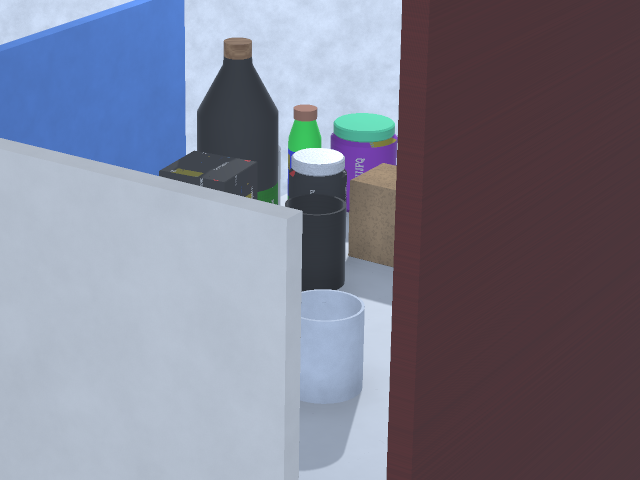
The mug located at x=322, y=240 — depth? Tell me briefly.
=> Roughly 7.2 feet.
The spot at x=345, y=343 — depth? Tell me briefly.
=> Roughly 6.4 feet.
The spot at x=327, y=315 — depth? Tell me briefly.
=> Roughly 6.6 feet.
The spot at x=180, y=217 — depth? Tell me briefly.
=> Roughly 4.6 feet.
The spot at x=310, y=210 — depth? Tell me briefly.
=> Roughly 7.4 feet.
